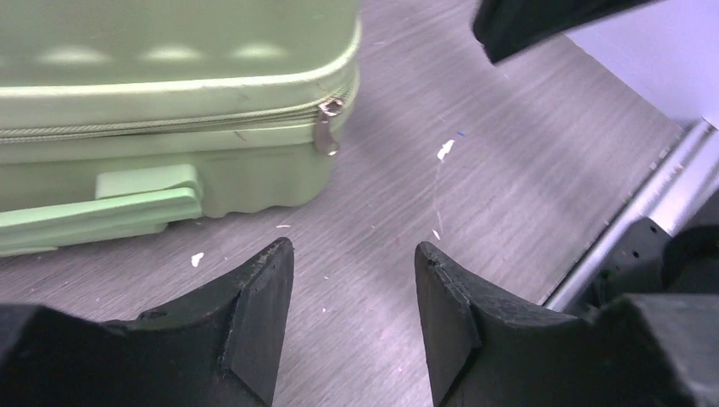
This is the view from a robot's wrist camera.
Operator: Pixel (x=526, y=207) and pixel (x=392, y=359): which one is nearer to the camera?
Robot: pixel (x=392, y=359)
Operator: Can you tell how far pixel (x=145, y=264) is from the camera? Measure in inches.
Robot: 9.8 in
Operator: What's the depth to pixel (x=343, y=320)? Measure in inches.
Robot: 10.2 in
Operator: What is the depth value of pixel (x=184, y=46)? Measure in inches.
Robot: 5.1 in
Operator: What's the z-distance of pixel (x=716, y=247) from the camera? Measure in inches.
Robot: 7.9 in
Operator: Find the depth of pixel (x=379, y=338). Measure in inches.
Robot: 10.2 in
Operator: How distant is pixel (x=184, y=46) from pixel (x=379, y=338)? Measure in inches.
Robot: 8.4 in
